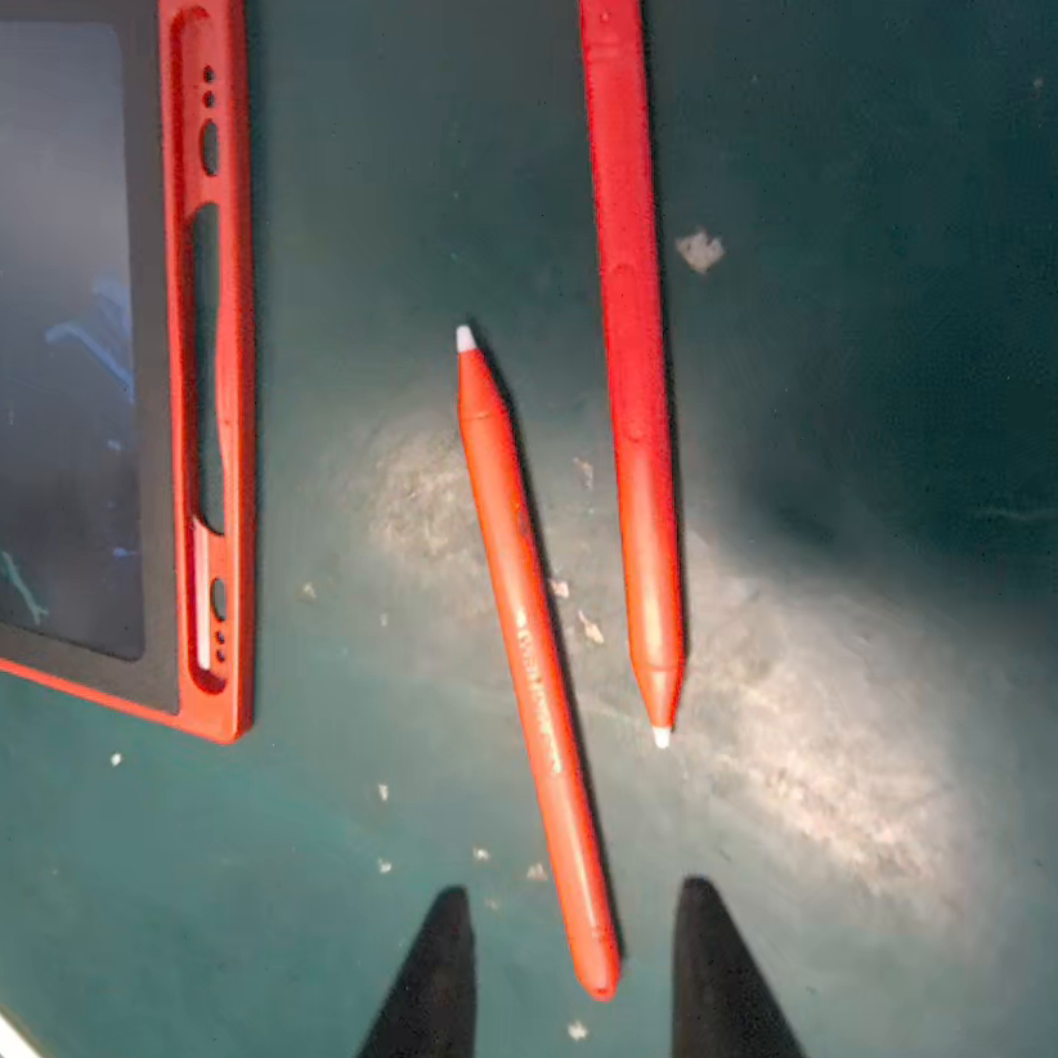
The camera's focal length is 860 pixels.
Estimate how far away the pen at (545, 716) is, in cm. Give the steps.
Actual span ≈ 11.8 cm
Edge pixels: (466, 328), (603, 998)
Span in pixels = sqrt((603 - 466)^2 + (998 - 328)^2) = 684 px
Distance = focal length * actual span / span in pixels = 860 * 11.8 / 684 = 14.8 cm
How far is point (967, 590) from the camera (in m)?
0.128
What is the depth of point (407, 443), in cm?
15.7
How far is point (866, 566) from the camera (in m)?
0.132
